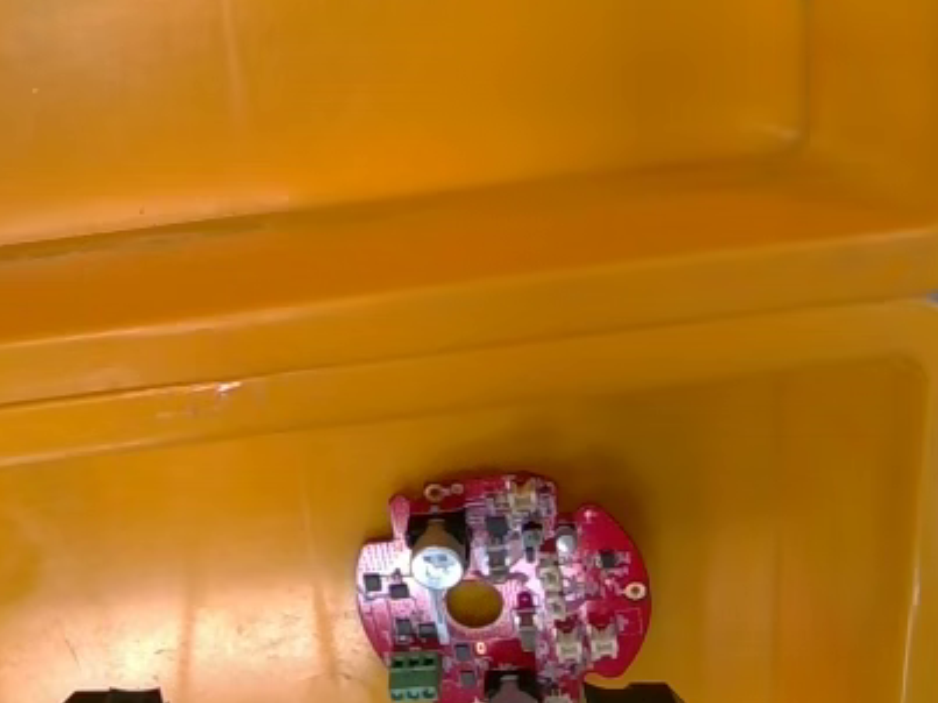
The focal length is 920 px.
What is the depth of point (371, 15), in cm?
23.8
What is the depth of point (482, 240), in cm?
21.9
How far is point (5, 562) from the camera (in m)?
0.286
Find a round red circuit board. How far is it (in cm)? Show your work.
Location: (501, 597)
Opposite edges: (366, 546), (633, 654)
Apparent size = sqrt((633 - 366)^2 + (654 - 546)^2) = 288 px
True size: about 9.1 cm
Depth = focal length * true size / apparent size = 920 * 9.1 / 288 = 29.1 cm
